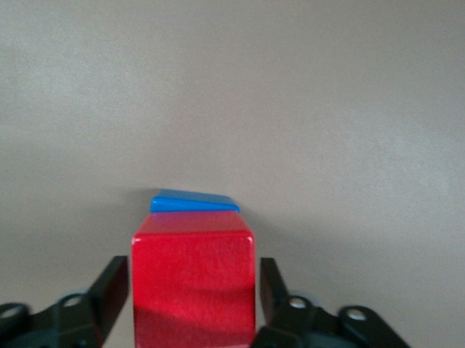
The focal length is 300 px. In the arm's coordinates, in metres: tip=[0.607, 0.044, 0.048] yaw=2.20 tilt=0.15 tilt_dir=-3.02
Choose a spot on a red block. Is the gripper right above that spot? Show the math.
Red block: pixel (192, 273)
Where the gripper would land: (196, 271)
Gap right in the image ~ -0.002 m
Gap up in the image ~ 0.014 m
Image right, in the arm's axes = (cos(yaw), sin(yaw)) = (cos(2.20), sin(2.20)) = (-0.589, 0.808)
Image up, in the arm's axes = (-sin(yaw), cos(yaw)) = (-0.808, -0.589)
Move = gap right * image right + gap up * image up = -0.002 * (-0.589, 0.808) + 0.014 * (-0.808, -0.589) = (-0.010, -0.010) m
Target = tip + move = (0.607, 0.044) + (-0.010, -0.010) = (0.597, 0.034) m
Distance to move = sqrt((-0.010)**2 + (-0.010)**2) = 0.014 m
Lined up (within 0.02 m)? 0.014 < 0.02, so yes
